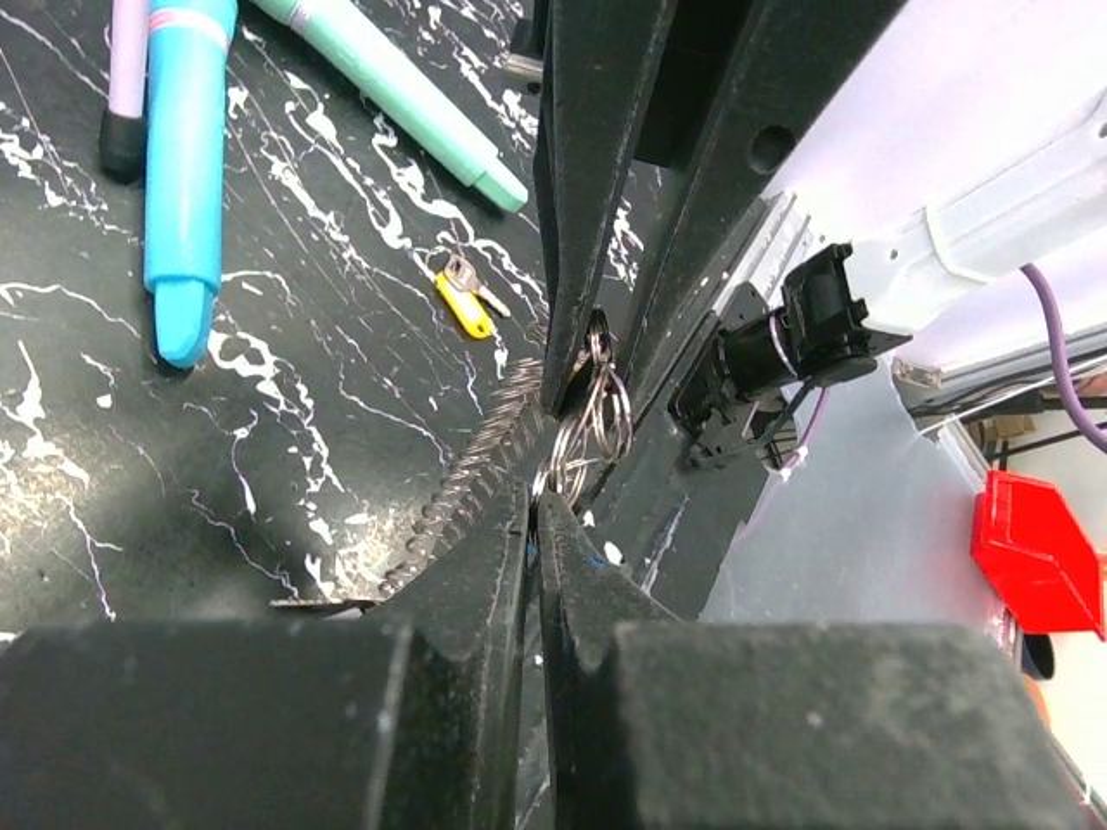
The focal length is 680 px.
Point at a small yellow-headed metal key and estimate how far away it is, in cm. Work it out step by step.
Pixel: (459, 284)
Edges: (444, 268), (493, 328)
Size in pixels = √((493 - 444)² + (328 - 268)²) = 77 px
Real size ≈ 4.9 cm
Depth = focal length × real size / size in pixels = 680 × 4.9 / 77 = 43.3 cm
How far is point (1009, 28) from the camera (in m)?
0.575
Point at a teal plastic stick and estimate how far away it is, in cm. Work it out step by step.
Pixel: (336, 26)
Edges: (383, 109), (418, 69)
Size in pixels = √((418 - 383)² + (109 - 69)²) = 53 px
Real size ≈ 3.3 cm
Depth = focal length × real size / size in pixels = 680 × 3.3 / 53 = 42.3 cm
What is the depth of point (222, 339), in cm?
33.1
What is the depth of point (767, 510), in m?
0.566
